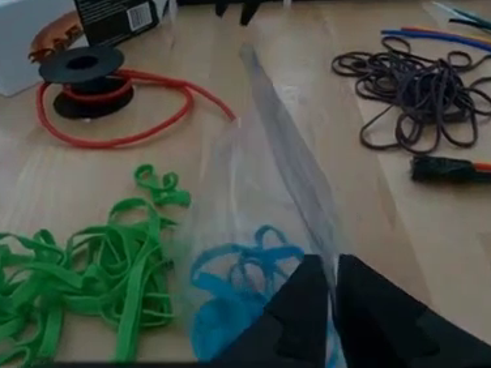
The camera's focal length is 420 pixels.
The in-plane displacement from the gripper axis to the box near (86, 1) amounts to 21.2 cm left and 9.6 cm up.
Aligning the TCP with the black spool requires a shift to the left.
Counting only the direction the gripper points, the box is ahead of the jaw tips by 34.3 cm.
